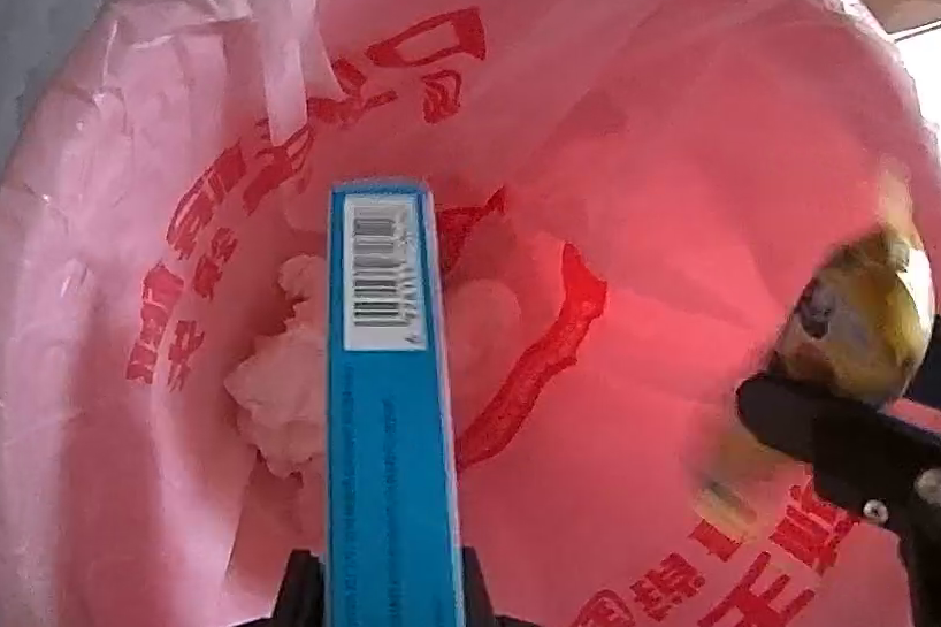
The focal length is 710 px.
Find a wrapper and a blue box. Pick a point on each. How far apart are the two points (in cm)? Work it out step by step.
Wrapper: pixel (865, 304), depth ≈ 10.4 cm
Blue box: pixel (389, 466), depth ≈ 9.5 cm
Offset across the image ≈ 8.8 cm
Depth offset = 10.4 - 9.5 = 0.9 cm
Distance = √(offset across the image² + depth offset²) = √(8.8² + 0.9²) = 8.8 cm
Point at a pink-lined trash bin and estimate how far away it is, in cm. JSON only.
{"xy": [619, 5], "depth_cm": 15.2}
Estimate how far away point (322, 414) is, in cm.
29.6
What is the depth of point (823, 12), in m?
0.126
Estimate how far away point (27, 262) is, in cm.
10.6
